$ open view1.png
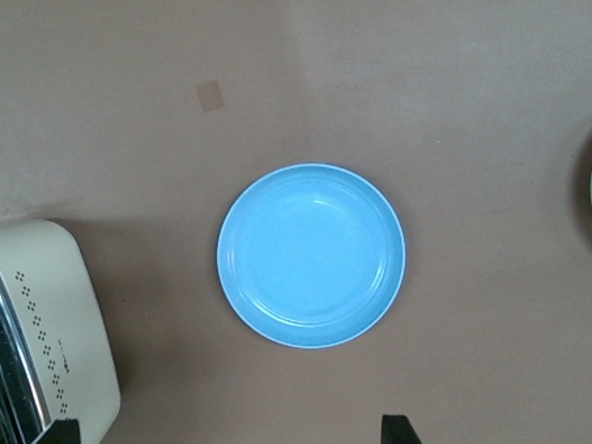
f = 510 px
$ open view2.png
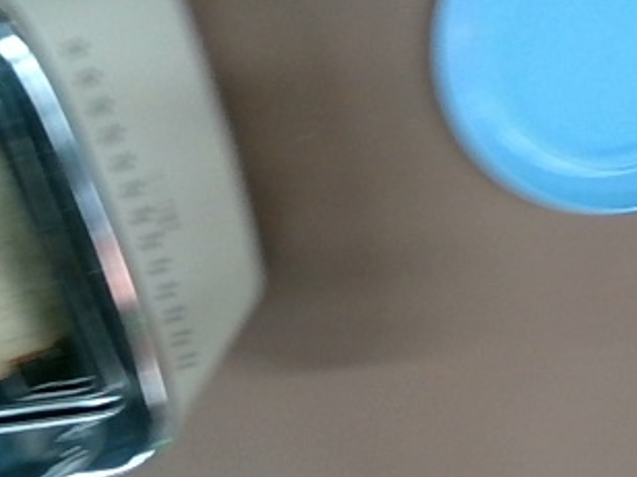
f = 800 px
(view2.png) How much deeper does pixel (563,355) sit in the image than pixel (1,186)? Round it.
Behind pixel (1,186), at a greater camera distance, sits pixel (563,355), by 16 cm.
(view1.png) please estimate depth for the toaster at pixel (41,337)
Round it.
The toaster at pixel (41,337) sits 40 cm from the camera.
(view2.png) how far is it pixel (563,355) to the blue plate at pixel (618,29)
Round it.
The actual distance between pixel (563,355) and the blue plate at pixel (618,29) is close to 22 cm.
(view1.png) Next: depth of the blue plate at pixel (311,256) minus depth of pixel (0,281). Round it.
The depth of the blue plate at pixel (311,256) exceeds that of pixel (0,281) by 18 cm.
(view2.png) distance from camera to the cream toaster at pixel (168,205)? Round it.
From where the picture was taken, the cream toaster at pixel (168,205) is about 41 cm away.
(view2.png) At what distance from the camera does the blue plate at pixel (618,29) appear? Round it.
The camera is separated from the blue plate at pixel (618,29) by 44 cm.
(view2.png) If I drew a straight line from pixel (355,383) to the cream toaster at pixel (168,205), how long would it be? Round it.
The 3D distance between pixel (355,383) and the cream toaster at pixel (168,205) comes to 22 cm.
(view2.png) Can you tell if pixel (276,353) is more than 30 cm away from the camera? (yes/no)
Yes
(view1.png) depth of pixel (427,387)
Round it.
Measured from the camera, pixel (427,387) is 58 cm away.
